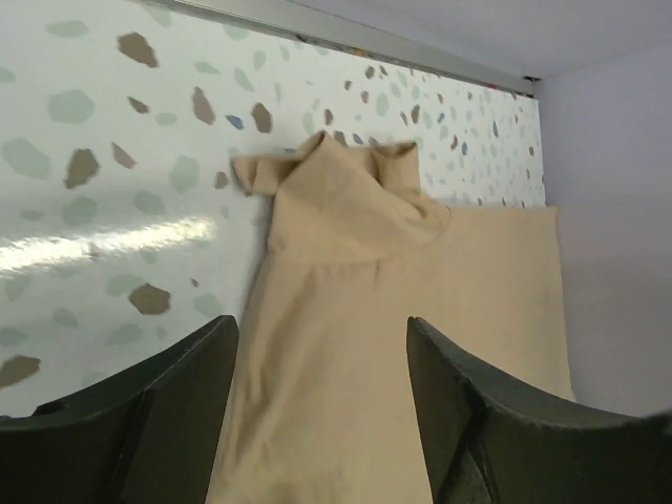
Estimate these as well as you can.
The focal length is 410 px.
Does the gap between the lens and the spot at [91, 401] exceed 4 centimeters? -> Yes.
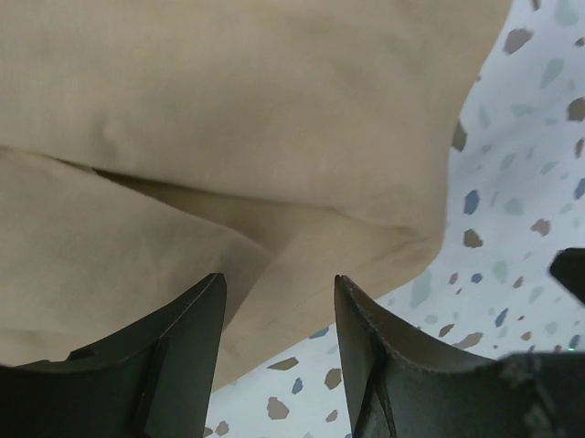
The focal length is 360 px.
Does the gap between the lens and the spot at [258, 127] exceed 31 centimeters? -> No.
